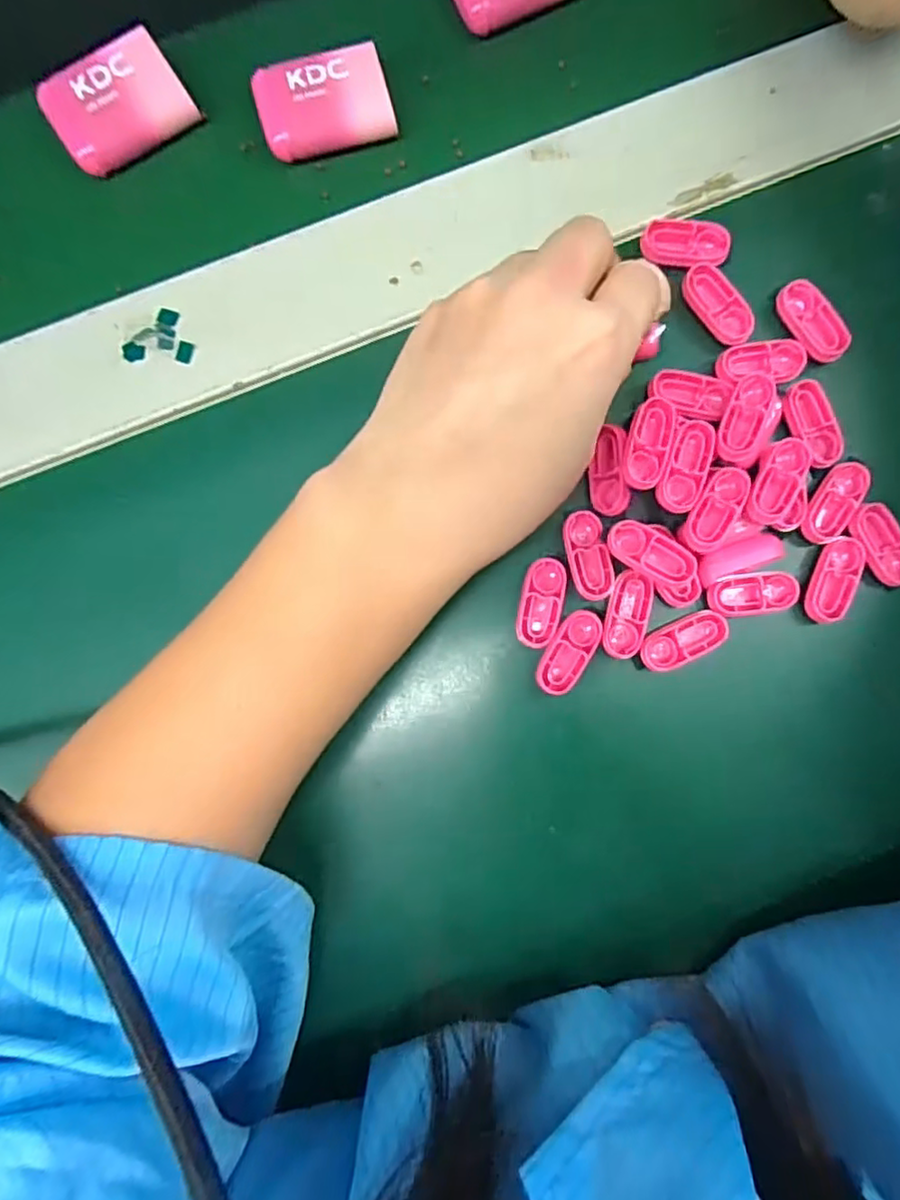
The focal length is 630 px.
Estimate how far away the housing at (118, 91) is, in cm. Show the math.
Opposite edges: (58, 139), (174, 70)
Actual size ≈ 5.2 cm
Size in the image = √((174 - 58)² + (139 - 70)²) = 135 px
Distance from the camera = focal length × actual size / size in the image = 630 × 5.2 / 135 = 24.3 cm
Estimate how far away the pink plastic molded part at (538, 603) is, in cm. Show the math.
Opposite edges: (549, 557), (532, 649)
Actual size ≈ 3.6 cm
Size in the image = √((549 - 532)² + (649 - 557)²) = 94 px
Distance from the camera = focal length × actual size / size in the image = 630 × 3.6 / 94 = 24.1 cm
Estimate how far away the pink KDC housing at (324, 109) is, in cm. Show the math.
Opposite edges: (258, 120), (388, 87)
Actual size ≈ 5.3 cm
Size in the image = √((388 - 258)² + (120 - 87)²) = 134 px
Distance from the camera = focal length × actual size / size in the image = 630 × 5.3 / 134 = 24.9 cm
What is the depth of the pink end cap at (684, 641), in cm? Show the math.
Opposite edges: (641, 663), (727, 620)
Actual size ≈ 3.7 cm
Size in the image = √((727 - 641)² + (663 - 620)²) = 96 px
Distance from the camera = focal length × actual size / size in the image = 630 × 3.7 / 96 = 24.3 cm
